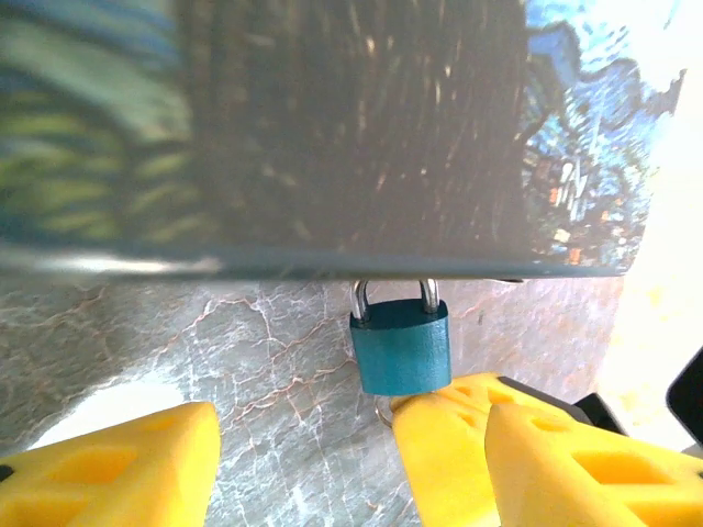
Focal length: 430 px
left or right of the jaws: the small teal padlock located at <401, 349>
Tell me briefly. Right.
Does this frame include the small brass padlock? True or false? false
